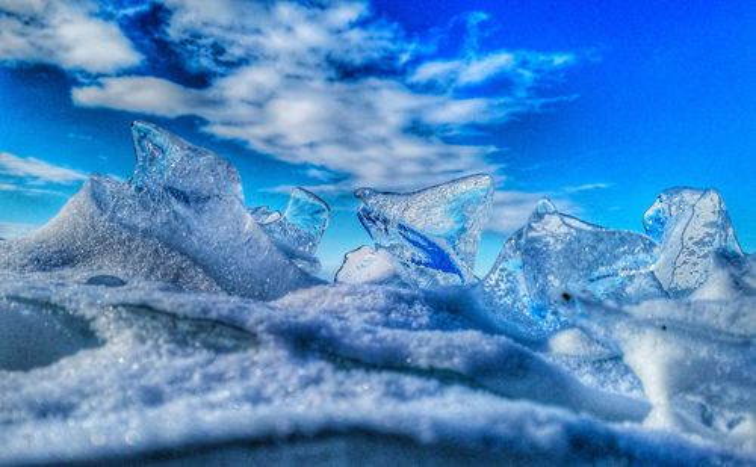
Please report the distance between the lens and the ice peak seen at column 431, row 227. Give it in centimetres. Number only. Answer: 77.0
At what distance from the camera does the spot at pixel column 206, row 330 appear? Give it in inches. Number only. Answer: 14.8
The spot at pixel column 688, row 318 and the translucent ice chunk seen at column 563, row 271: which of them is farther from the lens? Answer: translucent ice chunk seen at column 563, row 271
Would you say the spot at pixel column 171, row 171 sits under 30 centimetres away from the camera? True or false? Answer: false
